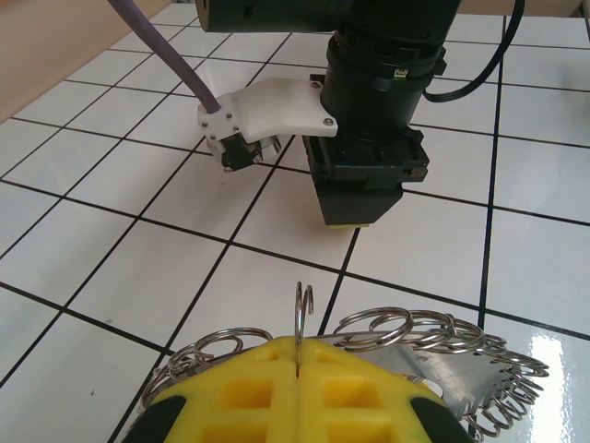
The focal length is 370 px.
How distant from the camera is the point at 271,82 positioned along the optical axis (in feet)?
0.673

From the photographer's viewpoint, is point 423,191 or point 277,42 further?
point 277,42

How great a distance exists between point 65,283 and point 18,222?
0.110 meters

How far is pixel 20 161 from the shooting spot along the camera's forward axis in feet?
1.403

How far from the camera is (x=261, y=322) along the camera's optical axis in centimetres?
26.2

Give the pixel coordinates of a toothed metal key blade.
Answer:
(456, 387)

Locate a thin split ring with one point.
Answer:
[303,309]

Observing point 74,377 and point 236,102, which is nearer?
point 236,102

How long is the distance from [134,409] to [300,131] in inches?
8.00

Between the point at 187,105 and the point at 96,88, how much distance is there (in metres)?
0.167

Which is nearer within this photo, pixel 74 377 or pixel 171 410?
pixel 171 410

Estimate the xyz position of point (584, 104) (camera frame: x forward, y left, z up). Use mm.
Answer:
(377, -304, 124)

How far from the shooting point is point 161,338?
263 millimetres

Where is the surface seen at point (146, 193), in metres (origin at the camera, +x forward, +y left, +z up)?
(0.365, 0.148, 0.030)

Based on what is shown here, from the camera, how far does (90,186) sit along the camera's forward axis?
1.250 ft

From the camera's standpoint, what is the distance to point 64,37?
0.580m

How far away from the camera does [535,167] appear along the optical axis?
0.328m

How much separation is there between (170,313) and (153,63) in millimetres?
434

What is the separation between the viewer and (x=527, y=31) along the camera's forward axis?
0.487 meters
